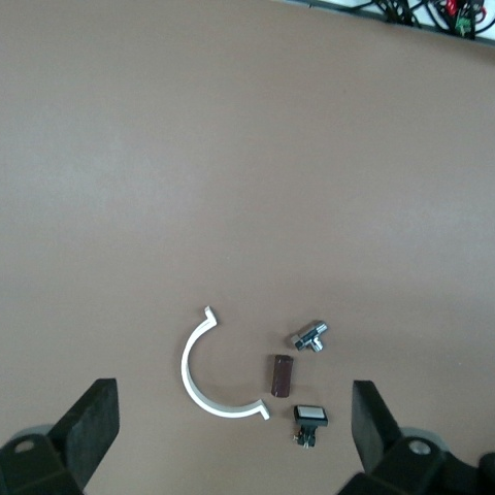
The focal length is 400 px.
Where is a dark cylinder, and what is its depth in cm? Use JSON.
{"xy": [283, 368], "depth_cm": 62.1}
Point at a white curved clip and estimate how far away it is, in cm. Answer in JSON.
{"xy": [226, 411], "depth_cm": 62.8}
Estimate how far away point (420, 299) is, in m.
0.655
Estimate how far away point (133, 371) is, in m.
0.628
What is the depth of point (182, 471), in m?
0.643
